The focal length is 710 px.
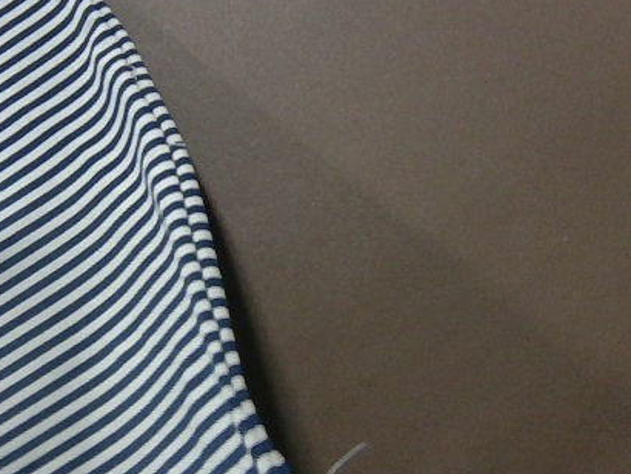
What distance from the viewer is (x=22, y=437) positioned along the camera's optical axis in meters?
0.226

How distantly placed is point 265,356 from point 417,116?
95 mm

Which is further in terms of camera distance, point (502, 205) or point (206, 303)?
point (502, 205)

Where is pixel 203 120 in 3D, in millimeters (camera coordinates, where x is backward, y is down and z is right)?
(-245, -41, -39)

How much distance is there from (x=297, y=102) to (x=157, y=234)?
66 mm

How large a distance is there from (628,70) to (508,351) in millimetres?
101

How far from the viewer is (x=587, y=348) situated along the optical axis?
231 mm

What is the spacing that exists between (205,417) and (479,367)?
87 millimetres

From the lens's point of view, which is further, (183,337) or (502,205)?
(502,205)

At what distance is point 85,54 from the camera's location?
0.245 m

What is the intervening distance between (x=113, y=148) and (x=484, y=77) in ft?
0.421

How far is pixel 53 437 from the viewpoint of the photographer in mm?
225

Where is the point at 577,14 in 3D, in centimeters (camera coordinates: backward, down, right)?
(-24.4, -7.5, 8.8)

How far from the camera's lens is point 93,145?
9.50 inches

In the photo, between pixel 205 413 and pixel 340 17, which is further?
pixel 340 17

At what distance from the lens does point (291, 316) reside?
0.773 ft

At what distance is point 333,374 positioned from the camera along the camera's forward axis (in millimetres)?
233

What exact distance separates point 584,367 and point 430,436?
52 millimetres

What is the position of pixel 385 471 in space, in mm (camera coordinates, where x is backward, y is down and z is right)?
(-229, 73, 21)

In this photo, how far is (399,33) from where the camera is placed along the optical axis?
24.6 cm

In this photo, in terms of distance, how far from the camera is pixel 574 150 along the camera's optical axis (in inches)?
9.39
